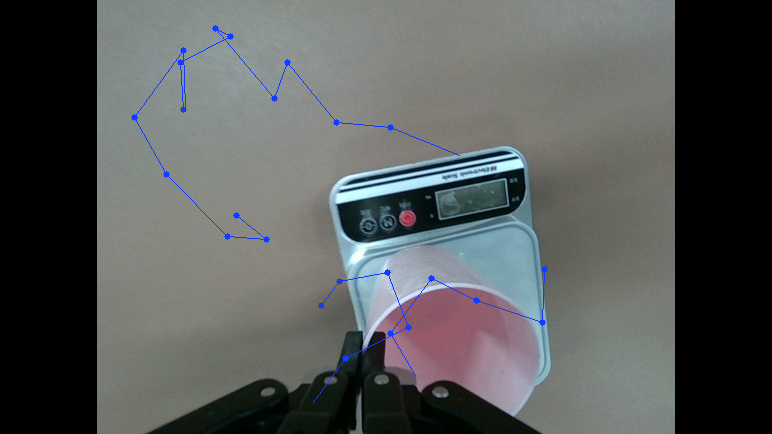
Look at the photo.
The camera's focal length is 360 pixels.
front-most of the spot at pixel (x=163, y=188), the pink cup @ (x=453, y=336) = pink cup @ (x=453, y=336)
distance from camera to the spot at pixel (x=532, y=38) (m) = 0.258
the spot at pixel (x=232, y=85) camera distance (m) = 0.244
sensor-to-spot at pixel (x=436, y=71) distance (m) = 0.256
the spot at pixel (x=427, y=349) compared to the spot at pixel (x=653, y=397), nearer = spot at pixel (x=427, y=349)
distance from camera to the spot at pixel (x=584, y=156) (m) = 0.284
